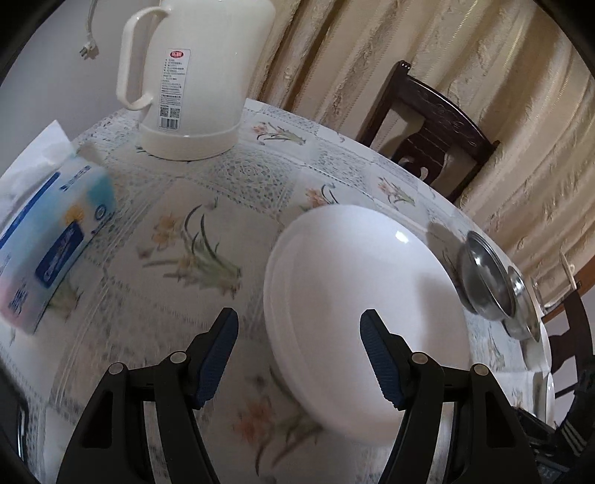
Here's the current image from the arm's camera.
Distance of the dark wooden chair located at <427, 127> from the lens? Report lengths in m. 0.51 m
From this vantage point, how far off is the white electric kettle located at <193, 74>? Report lengths in m. 0.13 m
Tell me the distance from the viewpoint to the point at <207, 384>. Report lengths in m. 0.07 m
Find the depth of the point at <259, 283>. Report lengths in m. 0.16 m
How far from the dark wooden chair located at <427, 127> is the white electric kettle located at <193, 74>? Report lengths in m. 0.63 m
For this image, is the point at <137, 239> less than 0.06 m away from the camera? Yes or no? no
Between the point at <207, 384> and the point at <492, 282>, what's the distance? Report lengths in m. 0.40 m
camera to the point at <492, 282> distance pls
Report lengths in m. 0.27 m
